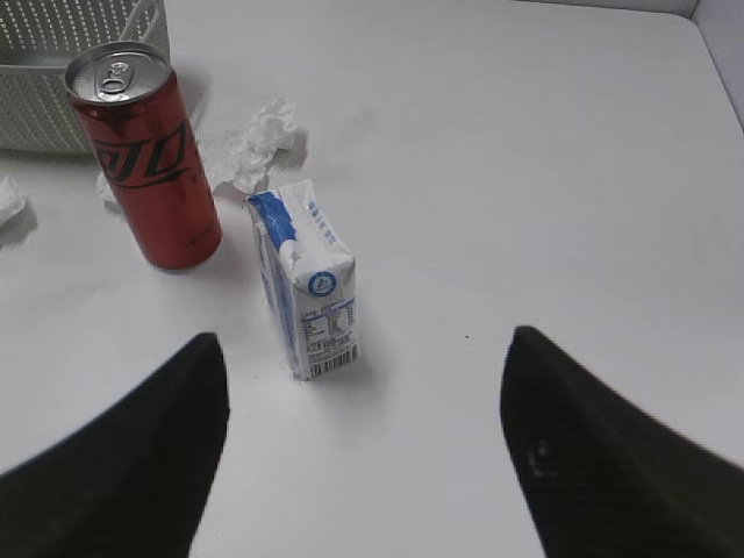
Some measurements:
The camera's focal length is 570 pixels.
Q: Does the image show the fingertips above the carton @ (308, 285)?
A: no
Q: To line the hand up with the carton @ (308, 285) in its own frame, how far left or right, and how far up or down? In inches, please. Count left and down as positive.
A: (1.0, 2.1)
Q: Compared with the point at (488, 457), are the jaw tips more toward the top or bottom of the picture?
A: top
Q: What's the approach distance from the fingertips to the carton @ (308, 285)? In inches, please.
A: 5.7
